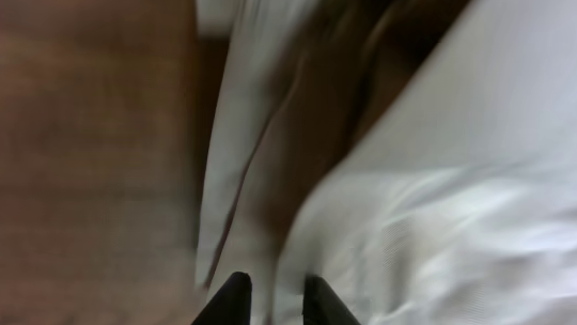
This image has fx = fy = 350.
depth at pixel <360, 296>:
23.9 centimeters.
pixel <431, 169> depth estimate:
20.7 centimeters.
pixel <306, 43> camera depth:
17.8 centimeters.
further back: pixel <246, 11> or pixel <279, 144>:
Pixel <279, 144>.
